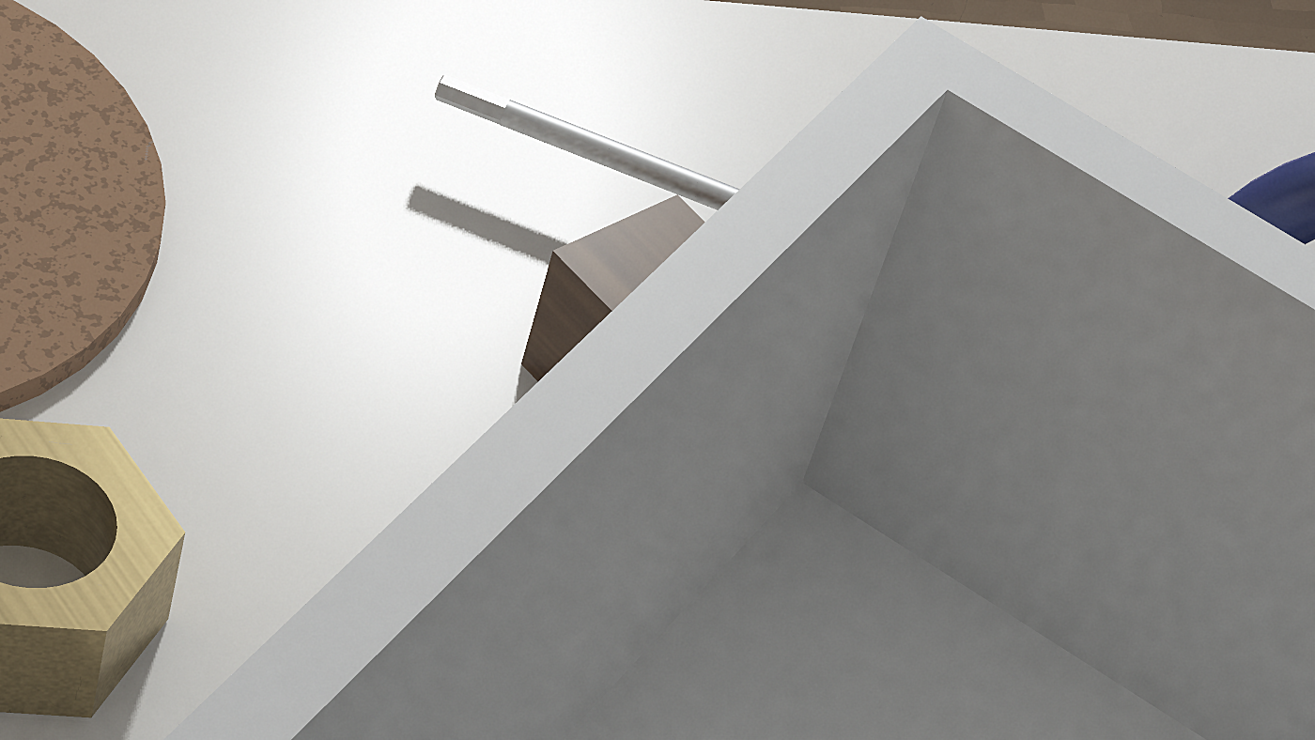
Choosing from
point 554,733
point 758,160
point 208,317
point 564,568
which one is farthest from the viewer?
point 758,160

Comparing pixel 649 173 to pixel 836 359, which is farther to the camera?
pixel 649 173

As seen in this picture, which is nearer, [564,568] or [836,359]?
[564,568]

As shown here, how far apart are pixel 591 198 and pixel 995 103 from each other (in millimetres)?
98

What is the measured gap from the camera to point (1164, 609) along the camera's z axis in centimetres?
48.2

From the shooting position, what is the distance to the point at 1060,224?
457 mm

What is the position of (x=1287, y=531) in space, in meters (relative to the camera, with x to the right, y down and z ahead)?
(0.077, 0.020, 0.464)

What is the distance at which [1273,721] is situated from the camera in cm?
48.2

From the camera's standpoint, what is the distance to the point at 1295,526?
0.462 meters

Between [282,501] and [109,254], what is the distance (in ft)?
0.144

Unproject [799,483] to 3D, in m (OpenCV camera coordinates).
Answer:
(0.019, 0.015, 0.505)

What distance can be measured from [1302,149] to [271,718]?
259 mm

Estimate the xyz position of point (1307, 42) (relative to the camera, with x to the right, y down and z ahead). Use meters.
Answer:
(0.356, -0.179, 2.091)

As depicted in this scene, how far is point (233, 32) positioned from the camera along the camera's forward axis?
54.6cm

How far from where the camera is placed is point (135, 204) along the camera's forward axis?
51.3 centimetres

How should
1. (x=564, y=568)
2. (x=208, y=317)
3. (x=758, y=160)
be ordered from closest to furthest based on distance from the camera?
(x=564, y=568) < (x=208, y=317) < (x=758, y=160)

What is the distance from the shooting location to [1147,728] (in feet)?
1.607

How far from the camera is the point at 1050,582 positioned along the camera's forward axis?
1.610ft

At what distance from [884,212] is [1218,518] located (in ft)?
0.185

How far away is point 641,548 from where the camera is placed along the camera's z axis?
1.472ft

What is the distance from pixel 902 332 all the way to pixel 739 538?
0.035 m

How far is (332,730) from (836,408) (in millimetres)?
132
